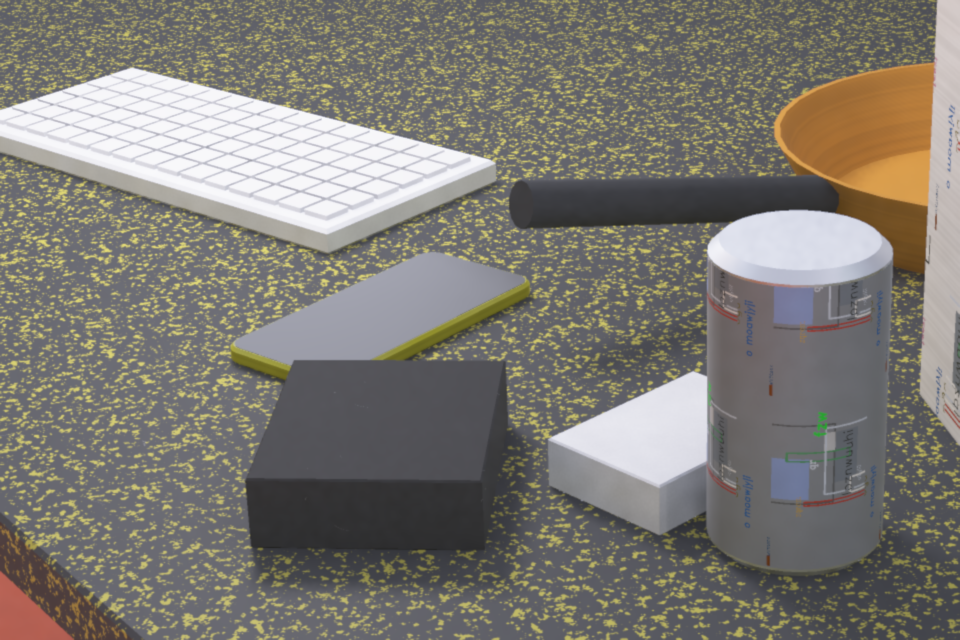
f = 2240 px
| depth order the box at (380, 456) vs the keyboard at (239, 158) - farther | the keyboard |
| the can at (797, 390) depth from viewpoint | 31.2 inches |
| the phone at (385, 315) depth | 41.0 inches |
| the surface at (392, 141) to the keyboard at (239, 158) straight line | 3.4 inches |
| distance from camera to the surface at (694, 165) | 48.8 inches |
